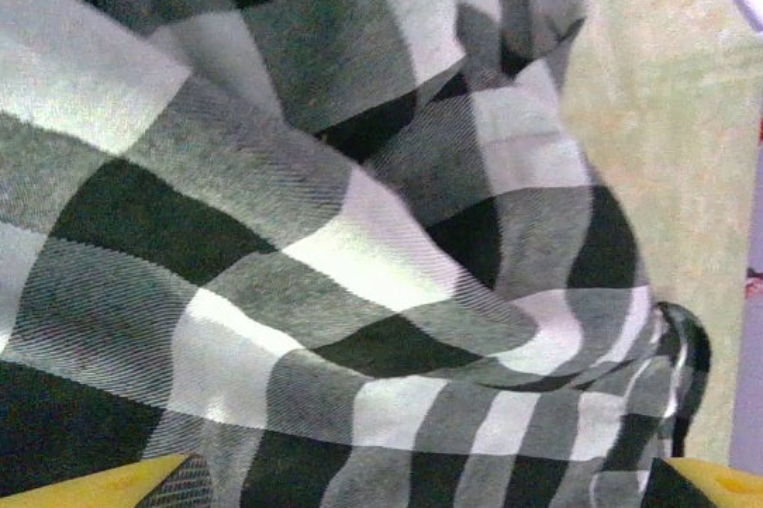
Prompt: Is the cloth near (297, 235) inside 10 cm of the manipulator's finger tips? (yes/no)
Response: yes

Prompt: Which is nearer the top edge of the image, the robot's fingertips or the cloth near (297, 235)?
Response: the cloth near (297, 235)

